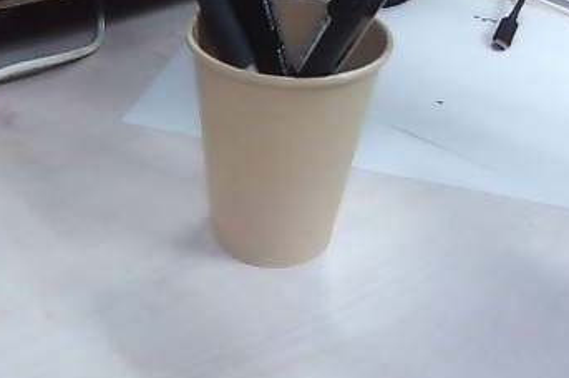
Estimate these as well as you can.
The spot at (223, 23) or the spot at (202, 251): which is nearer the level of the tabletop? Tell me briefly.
The one that's lower is the spot at (202, 251).
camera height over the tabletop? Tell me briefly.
The lens's height over the tabletop is 20.9 centimetres.
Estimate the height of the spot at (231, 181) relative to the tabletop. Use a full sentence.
Measured up from the tabletop, the spot at (231, 181) is at 3.9 centimetres.
